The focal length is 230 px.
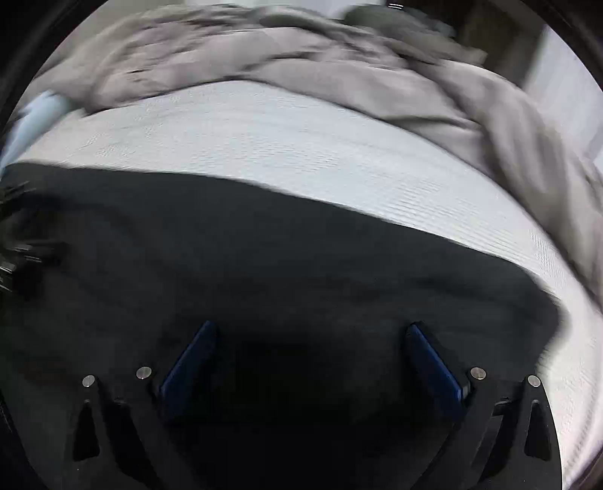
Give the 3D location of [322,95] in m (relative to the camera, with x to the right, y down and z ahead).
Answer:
(0.022, -0.289, 0.340)

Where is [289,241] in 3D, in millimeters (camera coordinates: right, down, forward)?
(-14, -11, 157)

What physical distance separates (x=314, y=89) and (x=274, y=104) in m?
0.102

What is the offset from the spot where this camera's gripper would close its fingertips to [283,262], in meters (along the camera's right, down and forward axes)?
(-0.017, -0.034, 0.018)

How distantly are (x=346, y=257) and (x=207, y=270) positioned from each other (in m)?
0.092

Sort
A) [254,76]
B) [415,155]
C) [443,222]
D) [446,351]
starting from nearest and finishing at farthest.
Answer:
[446,351] < [443,222] < [415,155] < [254,76]

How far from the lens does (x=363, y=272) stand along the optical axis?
0.490ft

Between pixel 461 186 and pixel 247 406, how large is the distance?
34.4 centimetres

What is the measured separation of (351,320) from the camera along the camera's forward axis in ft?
0.424

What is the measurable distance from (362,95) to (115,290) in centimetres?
42.8

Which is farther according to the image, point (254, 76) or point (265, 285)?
point (254, 76)

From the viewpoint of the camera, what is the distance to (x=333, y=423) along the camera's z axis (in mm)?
96

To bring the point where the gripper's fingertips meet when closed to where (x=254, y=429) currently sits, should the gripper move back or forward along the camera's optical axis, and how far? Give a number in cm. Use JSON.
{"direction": "back", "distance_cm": 4.2}

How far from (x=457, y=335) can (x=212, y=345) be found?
151mm

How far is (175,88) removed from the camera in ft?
1.145

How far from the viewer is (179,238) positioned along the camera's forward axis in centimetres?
14.8

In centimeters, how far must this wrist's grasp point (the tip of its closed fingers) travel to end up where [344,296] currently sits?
2.6

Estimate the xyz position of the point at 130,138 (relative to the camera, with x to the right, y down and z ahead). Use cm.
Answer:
(-24.6, -16.4, 21.4)

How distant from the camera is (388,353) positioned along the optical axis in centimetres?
11.9

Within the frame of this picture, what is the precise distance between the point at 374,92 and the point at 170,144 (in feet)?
1.079

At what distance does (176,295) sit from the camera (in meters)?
0.126

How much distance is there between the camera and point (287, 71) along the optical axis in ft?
1.138

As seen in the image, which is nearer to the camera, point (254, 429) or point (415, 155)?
point (254, 429)

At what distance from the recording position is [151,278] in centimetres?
12.9

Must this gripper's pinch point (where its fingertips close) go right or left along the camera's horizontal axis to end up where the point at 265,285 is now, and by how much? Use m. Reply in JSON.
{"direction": "left", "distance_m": 0.027}

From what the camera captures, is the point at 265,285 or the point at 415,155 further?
the point at 415,155

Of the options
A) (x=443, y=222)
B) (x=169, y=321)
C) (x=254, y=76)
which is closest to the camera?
(x=169, y=321)
